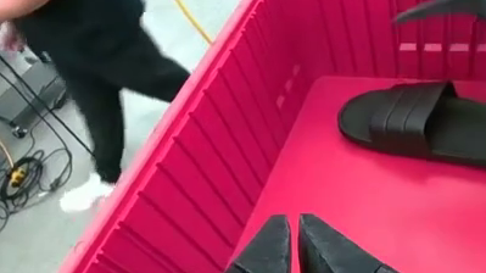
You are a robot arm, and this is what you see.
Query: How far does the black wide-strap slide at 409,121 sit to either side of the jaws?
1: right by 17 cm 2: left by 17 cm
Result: 1
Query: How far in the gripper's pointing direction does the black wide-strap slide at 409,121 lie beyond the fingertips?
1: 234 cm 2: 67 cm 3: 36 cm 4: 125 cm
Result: 3
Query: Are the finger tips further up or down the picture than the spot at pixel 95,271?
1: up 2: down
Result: 1
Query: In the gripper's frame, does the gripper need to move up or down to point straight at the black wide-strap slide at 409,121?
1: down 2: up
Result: 1
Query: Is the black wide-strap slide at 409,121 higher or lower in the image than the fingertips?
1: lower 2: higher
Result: 2
